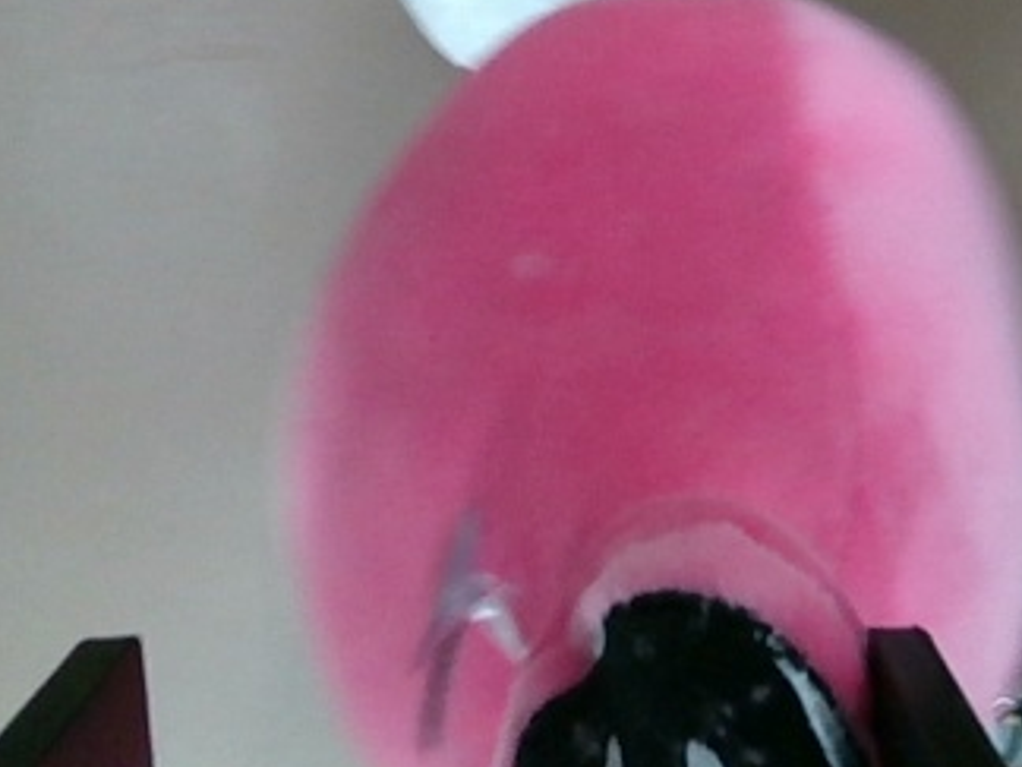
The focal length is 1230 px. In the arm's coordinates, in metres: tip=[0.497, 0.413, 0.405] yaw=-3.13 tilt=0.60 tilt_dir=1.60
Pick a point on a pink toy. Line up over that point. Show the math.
Pink toy: at (667, 411)
Where the gripper would land: (507, 654)
Gap right in the picture ≈ 0.023 m
Gap up in the picture ≈ 0.014 m
Picture right, in the arm's axes = (cos(yaw), sin(yaw)) = (cos(-3.13), sin(-3.13)) = (-1.000, -0.012)
Picture up, in the arm's axes = (-sin(yaw), cos(yaw)) = (0.012, -1.000)
Move = gap right × picture right + gap up × picture up = 0.023 × (-1.000, -0.012) + 0.014 × (0.012, -1.000) = (-0.023, -0.014) m
New position = tip + move = (0.497, 0.413) + (-0.023, -0.014) = (0.474, 0.399) m
Distance to move = √((-0.023)² + (-0.014)²) = 0.027 m
Lined up to begin with (within 0.02 m)? 0.027 ≥ 0.02, so no
